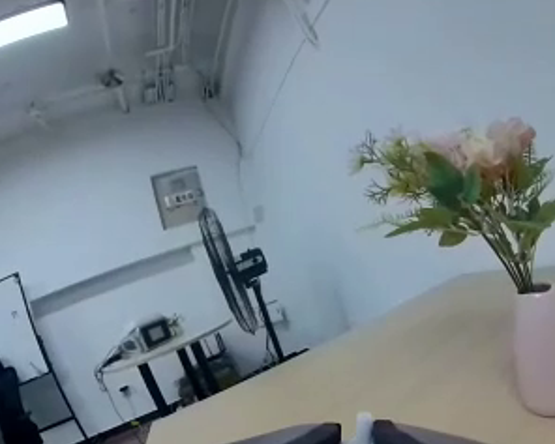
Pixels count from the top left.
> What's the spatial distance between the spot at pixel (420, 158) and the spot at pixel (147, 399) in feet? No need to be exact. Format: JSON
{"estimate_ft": 10}
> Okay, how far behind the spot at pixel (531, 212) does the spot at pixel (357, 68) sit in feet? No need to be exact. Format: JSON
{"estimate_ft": 3}
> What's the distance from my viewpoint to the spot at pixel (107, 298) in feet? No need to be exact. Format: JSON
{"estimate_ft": 8}
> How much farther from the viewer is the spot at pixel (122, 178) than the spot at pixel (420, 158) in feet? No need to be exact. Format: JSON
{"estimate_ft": 8}
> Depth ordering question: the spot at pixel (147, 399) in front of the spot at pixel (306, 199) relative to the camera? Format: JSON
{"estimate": false}
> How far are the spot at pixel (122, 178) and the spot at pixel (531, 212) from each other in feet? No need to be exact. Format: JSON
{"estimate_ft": 10}
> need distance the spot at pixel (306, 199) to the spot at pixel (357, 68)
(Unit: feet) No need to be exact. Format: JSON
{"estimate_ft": 3}
